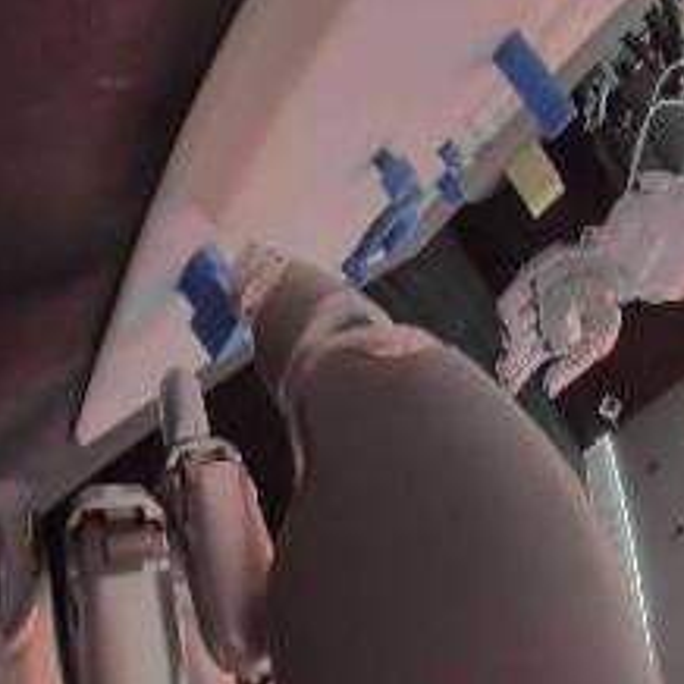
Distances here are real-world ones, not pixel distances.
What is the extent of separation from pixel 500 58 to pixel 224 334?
14.4 cm

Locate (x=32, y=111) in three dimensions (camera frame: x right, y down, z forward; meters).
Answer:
(-0.051, -0.034, 0.057)

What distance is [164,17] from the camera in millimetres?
67

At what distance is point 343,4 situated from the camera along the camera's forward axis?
81 millimetres

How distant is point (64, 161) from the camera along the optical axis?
0.235 feet

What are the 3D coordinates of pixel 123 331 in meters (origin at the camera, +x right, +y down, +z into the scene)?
(-0.074, -0.005, 0.133)

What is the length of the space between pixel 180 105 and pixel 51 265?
0.143ft

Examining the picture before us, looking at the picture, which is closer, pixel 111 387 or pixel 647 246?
pixel 111 387

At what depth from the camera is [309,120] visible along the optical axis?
0.109 meters

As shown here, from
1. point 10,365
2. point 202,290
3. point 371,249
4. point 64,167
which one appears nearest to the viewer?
point 64,167

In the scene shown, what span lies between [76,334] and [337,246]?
0.173 m

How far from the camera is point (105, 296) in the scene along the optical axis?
119 millimetres

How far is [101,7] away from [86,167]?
1.22 inches

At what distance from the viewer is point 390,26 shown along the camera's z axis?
10.0cm

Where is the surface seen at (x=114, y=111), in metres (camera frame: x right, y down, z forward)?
(-0.044, -0.039, 0.074)

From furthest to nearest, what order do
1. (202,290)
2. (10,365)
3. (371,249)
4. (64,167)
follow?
1. (371,249)
2. (202,290)
3. (10,365)
4. (64,167)

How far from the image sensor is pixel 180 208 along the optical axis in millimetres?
109

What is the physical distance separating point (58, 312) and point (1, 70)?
6.8 cm

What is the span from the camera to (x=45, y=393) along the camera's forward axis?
125 mm

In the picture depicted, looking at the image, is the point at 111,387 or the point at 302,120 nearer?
the point at 302,120

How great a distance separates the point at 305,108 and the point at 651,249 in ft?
1.373

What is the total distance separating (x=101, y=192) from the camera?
0.288ft

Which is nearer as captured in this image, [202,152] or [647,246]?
[202,152]
